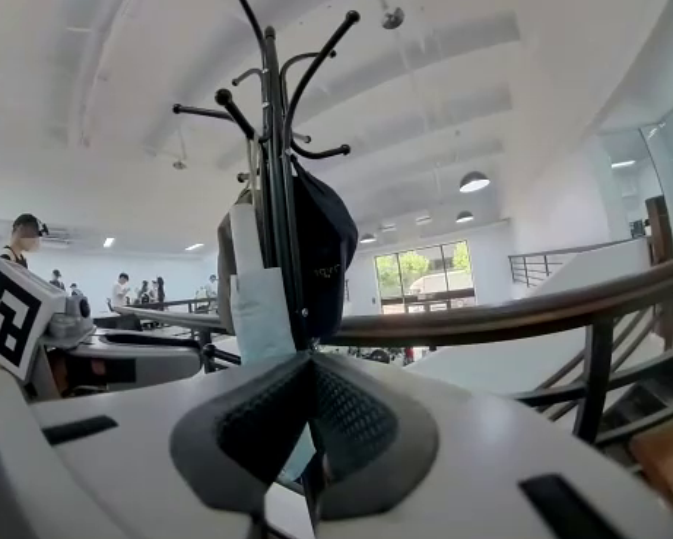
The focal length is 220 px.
(1) The umbrella near (253, 307) is how far from the camera in centimeters? Round it.
Solution: 24
(2) The spot at pixel (362, 97) is less than 110cm from camera, true? Write 1 for yes and 0 for no.
Solution: 0
(3) The spot at pixel (362, 97) to the umbrella near (253, 307), how far in centimeters? Round it.
Solution: 293
